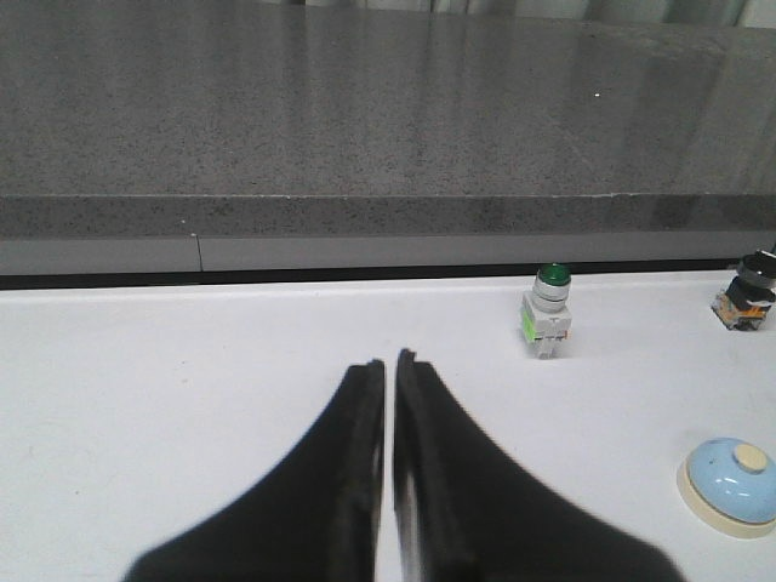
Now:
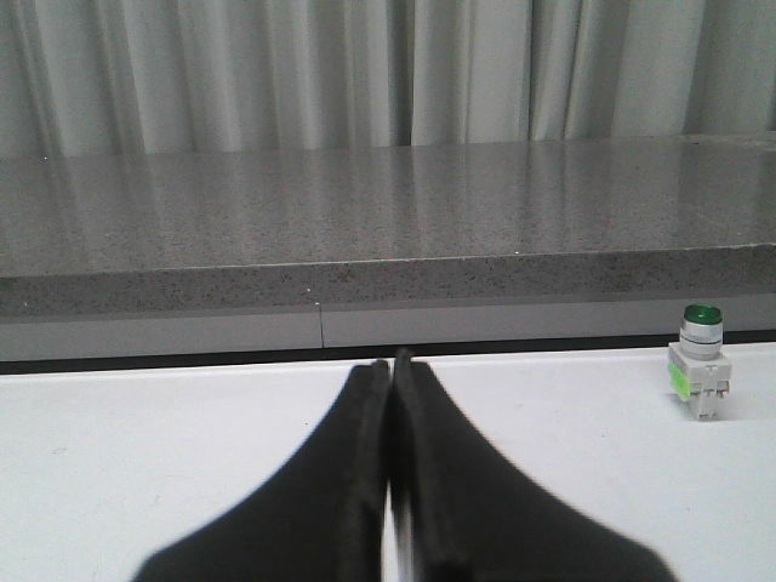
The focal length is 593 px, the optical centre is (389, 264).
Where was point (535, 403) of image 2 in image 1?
[402, 338]
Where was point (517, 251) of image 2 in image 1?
[399, 190]
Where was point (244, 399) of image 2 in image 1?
[118, 333]
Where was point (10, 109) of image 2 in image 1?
out of view
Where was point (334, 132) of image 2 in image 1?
out of view
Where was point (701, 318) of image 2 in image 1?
[552, 280]
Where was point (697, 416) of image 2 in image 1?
[538, 354]
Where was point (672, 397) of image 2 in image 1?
[520, 332]
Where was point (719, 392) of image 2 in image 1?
[559, 338]
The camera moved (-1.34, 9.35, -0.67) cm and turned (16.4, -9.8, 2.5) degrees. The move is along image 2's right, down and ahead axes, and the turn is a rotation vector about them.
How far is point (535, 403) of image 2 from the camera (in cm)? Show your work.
Same point in image 1: (402, 338)
Lens distortion: small
Without the rotation = (402, 338) rotated by (-16.4, 9.8, -2.5) degrees = (519, 523)
Disparity in y = 523 − 403 = 120 px
Pixels from centre = 523 − 264 = 259 px
Depth = (focal length × move down − pixels from centre × move ahead) ÷ disparity = (593 × 9.35 − 259 × (-0.67)) ÷ 120 = (5544.55 − (-173.53)) ÷ 120 = 5718.08 ÷ 120 = 47.7 cm
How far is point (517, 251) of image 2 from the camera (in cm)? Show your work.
Same point in image 1: (399, 190)
Lens distortion: small
Without the rotation = (399, 190) rotated by (-16.4, 9.8, -2.5) degrees = (503, 359)
Disparity in y = 359 − 251 = 108 px
Pixels from centre = 359 − 264 = 95 px
Depth = (focal length × move down − pixels from centre × move ahead) ÷ disparity = (593 × 9.35 − 95 × (-0.67)) ÷ 108 = (5544.55 − (-63.65)) ÷ 108 = 5608.2 ÷ 108 = 51.9 cm
